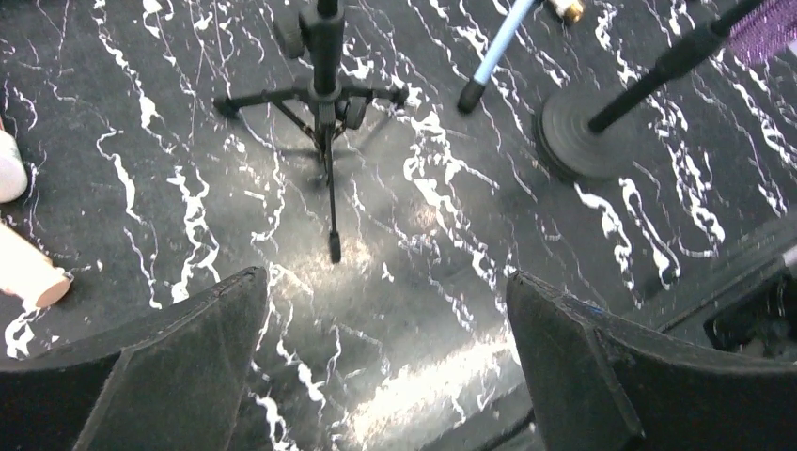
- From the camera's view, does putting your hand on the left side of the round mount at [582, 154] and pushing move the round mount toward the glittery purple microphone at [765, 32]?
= yes
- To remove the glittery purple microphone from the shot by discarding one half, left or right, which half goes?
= right
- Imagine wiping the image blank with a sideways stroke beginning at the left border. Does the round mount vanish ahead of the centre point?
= no
